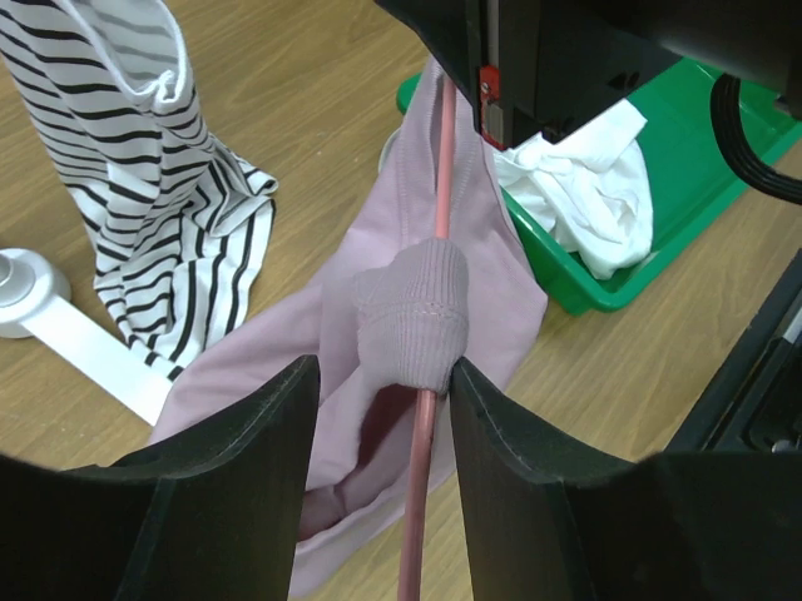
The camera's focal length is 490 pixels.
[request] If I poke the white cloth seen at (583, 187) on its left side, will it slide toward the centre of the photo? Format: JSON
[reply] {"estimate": "no"}
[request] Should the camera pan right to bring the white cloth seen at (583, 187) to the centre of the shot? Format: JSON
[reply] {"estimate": "yes"}
